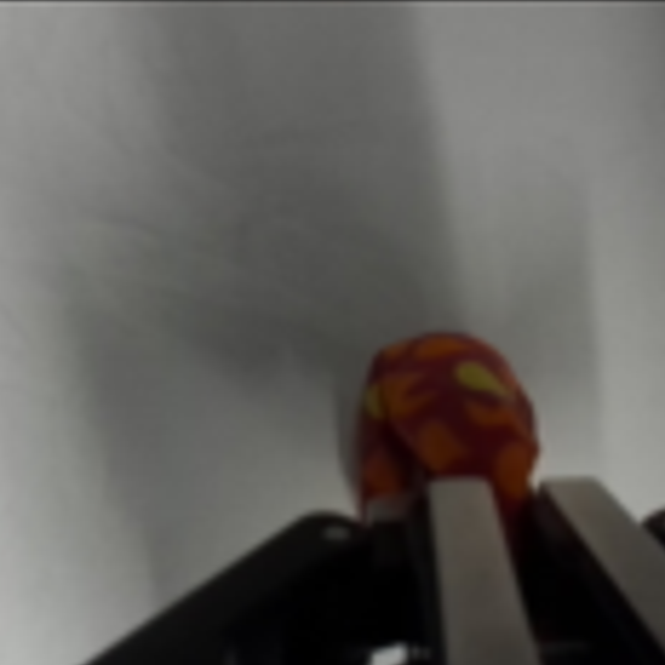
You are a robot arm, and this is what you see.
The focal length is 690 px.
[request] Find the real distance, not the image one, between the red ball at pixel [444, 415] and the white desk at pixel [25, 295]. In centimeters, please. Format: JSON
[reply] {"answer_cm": 11.2}
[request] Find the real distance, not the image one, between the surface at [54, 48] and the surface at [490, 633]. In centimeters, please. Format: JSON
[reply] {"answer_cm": 16.2}
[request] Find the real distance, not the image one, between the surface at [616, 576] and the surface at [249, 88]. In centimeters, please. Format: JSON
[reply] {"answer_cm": 13.9}
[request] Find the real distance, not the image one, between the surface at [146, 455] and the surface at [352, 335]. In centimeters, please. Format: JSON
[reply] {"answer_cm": 6.5}
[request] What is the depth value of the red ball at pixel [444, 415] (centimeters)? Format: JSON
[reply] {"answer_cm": 14.1}
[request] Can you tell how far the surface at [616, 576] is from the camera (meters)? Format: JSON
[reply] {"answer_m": 0.090}
